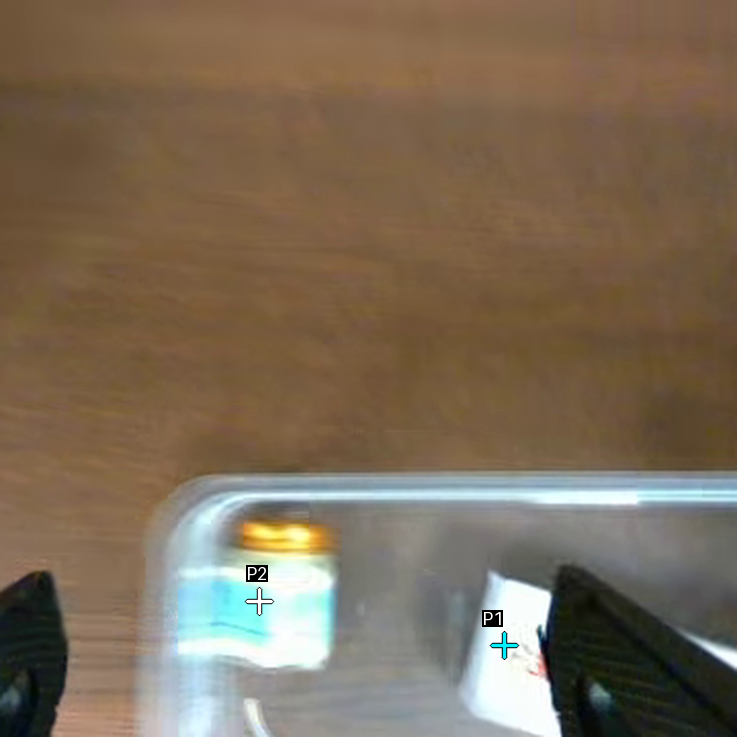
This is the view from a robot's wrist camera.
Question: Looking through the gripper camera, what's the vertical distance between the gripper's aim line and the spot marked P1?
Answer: 0.130 metres down

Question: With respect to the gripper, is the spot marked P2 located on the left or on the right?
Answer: Left

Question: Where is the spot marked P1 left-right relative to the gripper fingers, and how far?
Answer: 0.072 metres right

